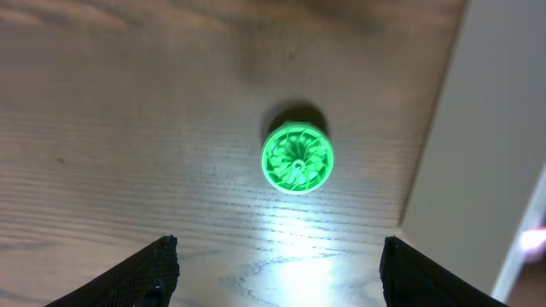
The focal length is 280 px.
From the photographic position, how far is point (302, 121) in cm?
21.2

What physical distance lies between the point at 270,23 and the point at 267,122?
70 millimetres

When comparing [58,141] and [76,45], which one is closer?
[76,45]

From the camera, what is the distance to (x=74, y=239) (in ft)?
0.806

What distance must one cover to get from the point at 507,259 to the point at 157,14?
24.9 centimetres

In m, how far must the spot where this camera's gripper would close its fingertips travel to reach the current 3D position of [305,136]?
0.108

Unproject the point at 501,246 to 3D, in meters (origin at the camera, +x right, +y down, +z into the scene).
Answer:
(0.107, 0.044, 0.130)

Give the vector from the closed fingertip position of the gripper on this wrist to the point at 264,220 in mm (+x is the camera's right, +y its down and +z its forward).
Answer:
(-8, 23, 141)

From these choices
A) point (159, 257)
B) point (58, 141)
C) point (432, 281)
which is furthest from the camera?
point (58, 141)

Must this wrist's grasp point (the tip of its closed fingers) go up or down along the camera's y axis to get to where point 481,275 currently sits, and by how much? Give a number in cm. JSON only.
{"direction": "down", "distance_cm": 2.8}

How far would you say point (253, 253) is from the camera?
246 millimetres

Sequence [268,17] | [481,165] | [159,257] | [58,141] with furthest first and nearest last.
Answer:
[58,141], [268,17], [481,165], [159,257]

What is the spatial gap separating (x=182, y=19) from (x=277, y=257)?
20.6 centimetres

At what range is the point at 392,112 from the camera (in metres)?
0.208

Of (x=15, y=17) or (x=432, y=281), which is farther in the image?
(x=15, y=17)

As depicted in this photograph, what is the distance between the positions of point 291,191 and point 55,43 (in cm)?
20.3

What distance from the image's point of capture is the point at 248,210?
234mm

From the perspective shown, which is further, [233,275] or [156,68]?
[233,275]

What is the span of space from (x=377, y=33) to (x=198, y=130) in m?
0.149

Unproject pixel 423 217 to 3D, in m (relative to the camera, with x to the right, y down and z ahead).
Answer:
(0.110, 0.047, 0.203)

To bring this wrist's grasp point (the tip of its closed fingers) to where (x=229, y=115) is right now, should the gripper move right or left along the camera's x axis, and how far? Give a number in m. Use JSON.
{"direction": "left", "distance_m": 0.034}

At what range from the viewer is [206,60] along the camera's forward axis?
0.201 metres

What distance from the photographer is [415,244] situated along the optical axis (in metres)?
0.213

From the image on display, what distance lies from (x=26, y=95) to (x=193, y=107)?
13.0cm

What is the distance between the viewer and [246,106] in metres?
0.209

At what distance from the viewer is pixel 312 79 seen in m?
0.203

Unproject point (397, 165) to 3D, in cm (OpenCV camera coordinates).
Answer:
(9.7, 0.9, 21.9)
